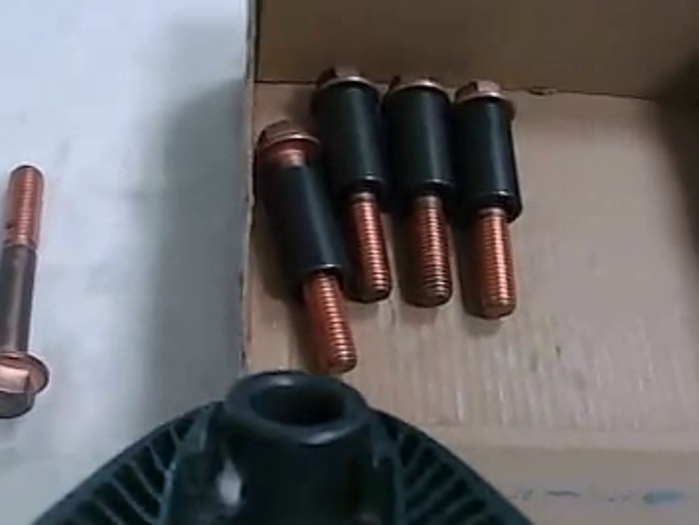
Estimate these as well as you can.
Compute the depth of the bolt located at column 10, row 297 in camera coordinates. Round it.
I'd estimate 22 cm.
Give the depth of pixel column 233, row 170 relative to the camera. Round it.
Roughly 26 cm from the viewpoint.
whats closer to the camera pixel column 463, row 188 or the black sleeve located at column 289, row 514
The black sleeve located at column 289, row 514 is closer to the camera.
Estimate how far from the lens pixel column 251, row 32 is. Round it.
23 cm from the camera.
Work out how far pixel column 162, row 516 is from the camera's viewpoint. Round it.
Maybe 10 cm.
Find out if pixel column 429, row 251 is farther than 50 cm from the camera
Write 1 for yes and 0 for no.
0
